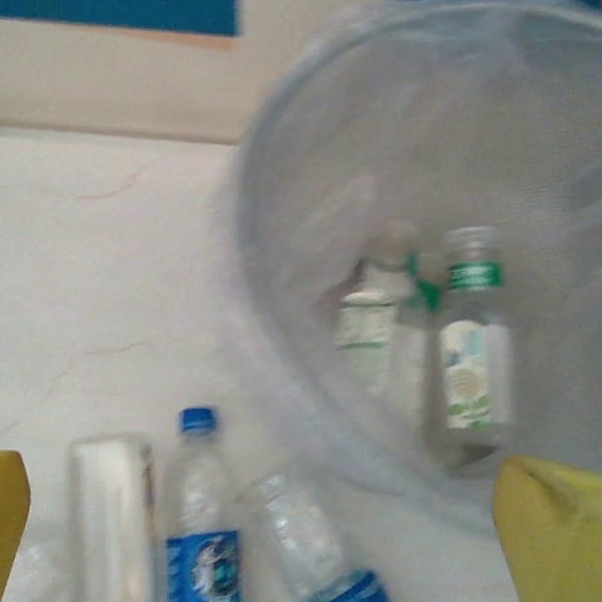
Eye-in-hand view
For alignment with the green-and-white label at (469, 274), the direction of travel is right.
Aligning the TCP with the bottle at (475, 414) requires a shift to the right.
The green-and-white label at (469, 274) lies ahead of the gripper tips, along the gripper axis, by 30 cm.
To be level with the bottle at (475, 414), the gripper must still advance 22 cm.
